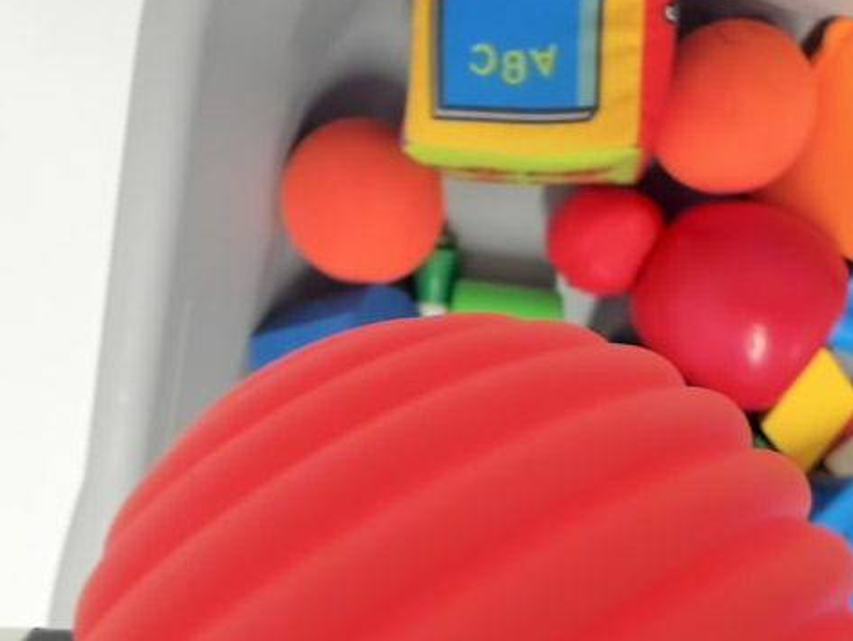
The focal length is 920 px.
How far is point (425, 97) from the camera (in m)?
0.289
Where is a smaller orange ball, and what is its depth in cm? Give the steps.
Position in the image: (363, 211)
Edges: (297, 146), (422, 261)
Span in the image = √((422 - 297)² + (261 - 146)²) = 170 px
Real span ≈ 6.0 cm
Distance from the camera = focal length × real span / span in the image = 920 × 6.0 / 170 = 32.5 cm
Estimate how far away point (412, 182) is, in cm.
33.1
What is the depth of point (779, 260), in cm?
32.9
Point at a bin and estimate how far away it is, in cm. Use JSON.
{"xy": [249, 59], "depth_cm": 29.2}
